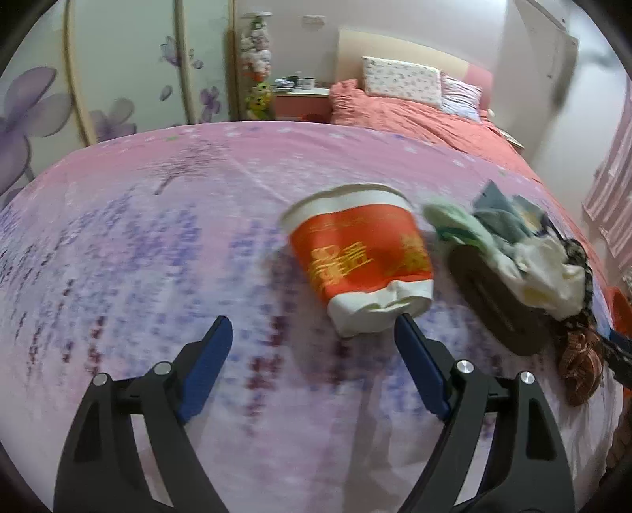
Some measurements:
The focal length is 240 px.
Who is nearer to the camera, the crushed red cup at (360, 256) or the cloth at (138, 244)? The crushed red cup
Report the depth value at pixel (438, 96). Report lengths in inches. Approx. 58.2 in
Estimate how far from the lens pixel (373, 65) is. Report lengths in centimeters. Approx. 140.1 cm
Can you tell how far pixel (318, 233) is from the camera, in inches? Approx. 5.4 in
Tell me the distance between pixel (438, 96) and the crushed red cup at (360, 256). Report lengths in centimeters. Approx. 213.0 cm
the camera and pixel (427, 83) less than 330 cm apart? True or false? True
